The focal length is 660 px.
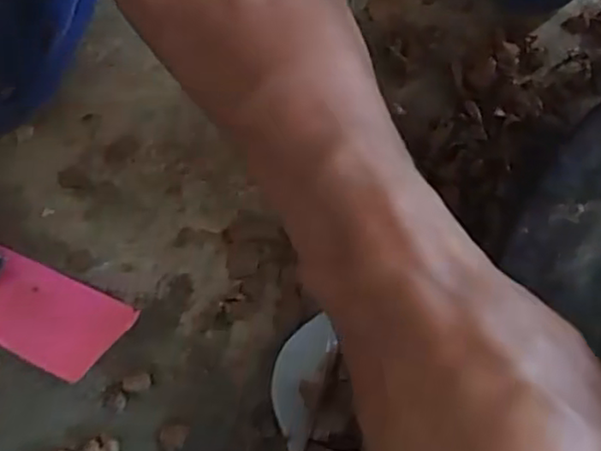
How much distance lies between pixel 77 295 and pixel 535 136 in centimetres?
27.5

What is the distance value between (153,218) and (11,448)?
0.447ft

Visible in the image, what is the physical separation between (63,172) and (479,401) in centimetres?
30.5

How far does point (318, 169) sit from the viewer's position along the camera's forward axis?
192 millimetres

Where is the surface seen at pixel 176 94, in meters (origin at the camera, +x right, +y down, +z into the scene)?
(-0.074, -0.081, 0.400)

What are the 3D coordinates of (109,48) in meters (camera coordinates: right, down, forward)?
(-0.119, -0.113, 0.412)

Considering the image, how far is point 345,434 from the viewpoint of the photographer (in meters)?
0.337

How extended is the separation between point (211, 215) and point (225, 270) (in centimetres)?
3.3

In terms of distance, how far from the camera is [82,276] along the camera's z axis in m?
0.385

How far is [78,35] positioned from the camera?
0.394 m

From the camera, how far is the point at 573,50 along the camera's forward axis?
386 millimetres

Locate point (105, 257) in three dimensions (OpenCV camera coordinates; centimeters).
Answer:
(-10.9, 1.6, 38.4)

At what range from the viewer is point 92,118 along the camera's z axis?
15.99 inches

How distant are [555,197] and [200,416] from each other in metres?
0.211

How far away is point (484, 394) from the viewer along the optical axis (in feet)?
0.545

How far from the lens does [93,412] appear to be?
14.33 inches

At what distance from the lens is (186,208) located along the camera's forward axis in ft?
1.264
